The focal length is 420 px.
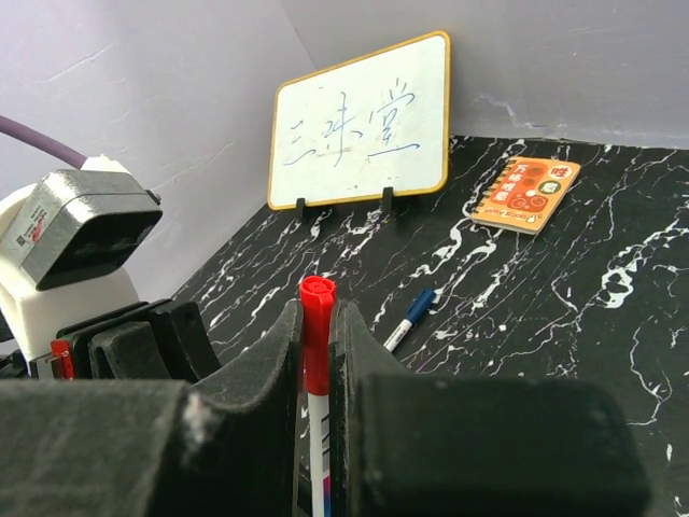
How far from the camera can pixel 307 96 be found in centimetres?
65.3

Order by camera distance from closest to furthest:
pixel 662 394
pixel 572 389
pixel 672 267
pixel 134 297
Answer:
pixel 572 389 < pixel 134 297 < pixel 662 394 < pixel 672 267

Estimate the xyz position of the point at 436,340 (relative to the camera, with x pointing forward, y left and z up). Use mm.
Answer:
(399, -86, -74)

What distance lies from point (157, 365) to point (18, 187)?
55.5 cm

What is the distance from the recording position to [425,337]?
407mm

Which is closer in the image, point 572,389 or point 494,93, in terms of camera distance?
point 572,389

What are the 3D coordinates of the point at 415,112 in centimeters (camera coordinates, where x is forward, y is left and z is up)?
(54.0, -8.9, 19.2)

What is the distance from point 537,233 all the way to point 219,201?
1.713ft

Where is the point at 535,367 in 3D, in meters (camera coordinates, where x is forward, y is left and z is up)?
(0.338, -0.153, -0.084)

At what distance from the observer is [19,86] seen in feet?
1.752

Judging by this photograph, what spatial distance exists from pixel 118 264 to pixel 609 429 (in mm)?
195

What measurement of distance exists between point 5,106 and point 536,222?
652 millimetres

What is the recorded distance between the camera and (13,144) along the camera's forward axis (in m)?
0.547

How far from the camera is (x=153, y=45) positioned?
24.00 inches

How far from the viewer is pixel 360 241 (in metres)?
0.555

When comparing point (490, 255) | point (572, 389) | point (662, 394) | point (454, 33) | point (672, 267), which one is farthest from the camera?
point (454, 33)

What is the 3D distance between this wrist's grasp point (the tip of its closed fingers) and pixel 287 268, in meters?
0.446

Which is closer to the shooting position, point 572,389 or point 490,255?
point 572,389

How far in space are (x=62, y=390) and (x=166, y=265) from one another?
73.2 centimetres

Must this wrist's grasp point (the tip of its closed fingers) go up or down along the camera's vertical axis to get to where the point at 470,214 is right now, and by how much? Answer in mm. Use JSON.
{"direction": "up", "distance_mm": 72}

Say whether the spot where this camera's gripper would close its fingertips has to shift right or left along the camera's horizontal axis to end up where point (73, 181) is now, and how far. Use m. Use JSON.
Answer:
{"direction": "left", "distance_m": 0.085}

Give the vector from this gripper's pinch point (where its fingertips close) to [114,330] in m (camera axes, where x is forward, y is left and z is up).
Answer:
(0.011, 0.080, -0.009)

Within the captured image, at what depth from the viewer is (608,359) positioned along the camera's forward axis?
12.45 inches

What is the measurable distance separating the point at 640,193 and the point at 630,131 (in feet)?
0.314

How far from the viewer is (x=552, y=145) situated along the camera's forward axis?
19.85 inches

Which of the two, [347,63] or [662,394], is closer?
[662,394]

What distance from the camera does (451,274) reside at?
17.50 inches
